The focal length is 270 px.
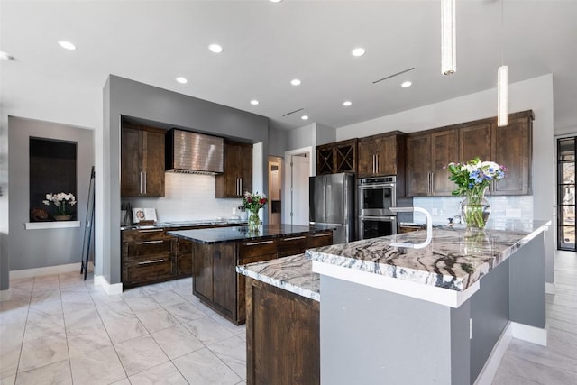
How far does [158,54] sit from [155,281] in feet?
10.1

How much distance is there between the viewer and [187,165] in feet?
14.8

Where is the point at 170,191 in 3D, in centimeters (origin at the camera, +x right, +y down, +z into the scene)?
(-209, -2, 480)

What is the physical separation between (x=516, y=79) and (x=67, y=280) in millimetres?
7210

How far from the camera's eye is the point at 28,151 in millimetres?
4355

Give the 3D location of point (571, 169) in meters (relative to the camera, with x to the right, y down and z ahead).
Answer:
(6.80, -0.54, 6.49)

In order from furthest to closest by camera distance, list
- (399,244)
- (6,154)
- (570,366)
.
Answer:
(6,154) → (570,366) → (399,244)

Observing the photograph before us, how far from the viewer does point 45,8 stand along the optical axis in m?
2.38

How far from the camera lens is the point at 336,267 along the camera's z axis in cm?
90

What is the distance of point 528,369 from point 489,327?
1.69 feet

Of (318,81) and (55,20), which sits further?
(318,81)

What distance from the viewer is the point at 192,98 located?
4398 mm

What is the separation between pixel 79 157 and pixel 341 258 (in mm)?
5701

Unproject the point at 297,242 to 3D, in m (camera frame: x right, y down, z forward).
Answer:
(0.10, 0.60, 3.27)

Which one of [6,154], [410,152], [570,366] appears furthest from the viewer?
[410,152]

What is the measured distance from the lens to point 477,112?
4.15 meters

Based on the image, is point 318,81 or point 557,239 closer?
point 318,81

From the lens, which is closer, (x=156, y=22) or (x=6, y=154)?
(x=156, y=22)

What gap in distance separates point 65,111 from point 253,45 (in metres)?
3.03

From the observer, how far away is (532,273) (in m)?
2.33

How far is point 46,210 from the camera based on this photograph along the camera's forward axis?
15.7 feet

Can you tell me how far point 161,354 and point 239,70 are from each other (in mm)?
3176

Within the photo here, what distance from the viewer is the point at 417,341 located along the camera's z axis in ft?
2.39
